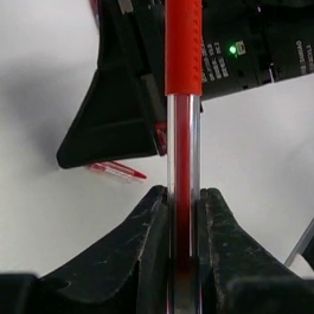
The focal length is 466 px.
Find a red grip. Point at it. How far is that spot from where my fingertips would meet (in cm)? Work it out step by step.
Where the fingertips would meet: at (185, 196), depth: about 14.9 cm
Red grip: at (183, 44), depth: about 12.7 cm
Ahead = object depth - fingertip depth = 12.7 - 14.9 = -2.2 cm
Right of the fingertips: about 0.0 cm
Down from the fingertips: about -4.4 cm
Total distance = sqrt(ahead^2 + right^2 + down^2) = sqrt((-2.2)^2 + 0.0^2 + (-4.4)^2) = 4.9 cm
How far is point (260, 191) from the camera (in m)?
0.477
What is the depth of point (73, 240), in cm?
30.7
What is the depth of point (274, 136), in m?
0.551
